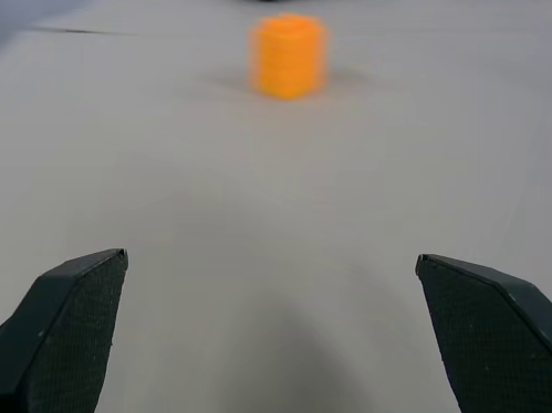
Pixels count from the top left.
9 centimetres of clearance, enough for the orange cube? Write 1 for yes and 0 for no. 1
